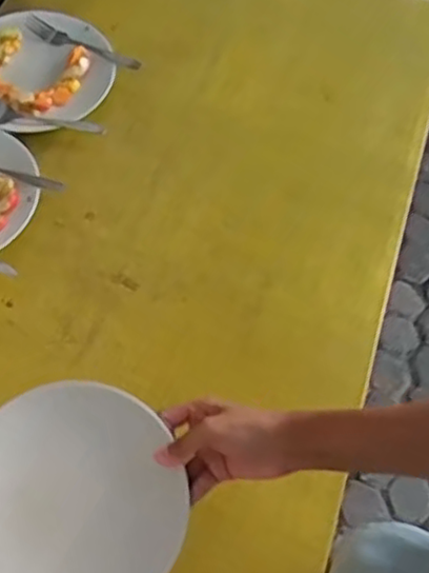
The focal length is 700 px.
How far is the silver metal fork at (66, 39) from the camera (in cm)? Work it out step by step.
Edge pixels: (25, 20), (138, 69)
Real span ≈ 15.9 cm
Span in pixels = √((138 − 25)² + (69 − 20)²) = 123 px
Distance from the camera = focal length × real span / span in pixels = 700 × 15.9 / 123 = 90.5 cm
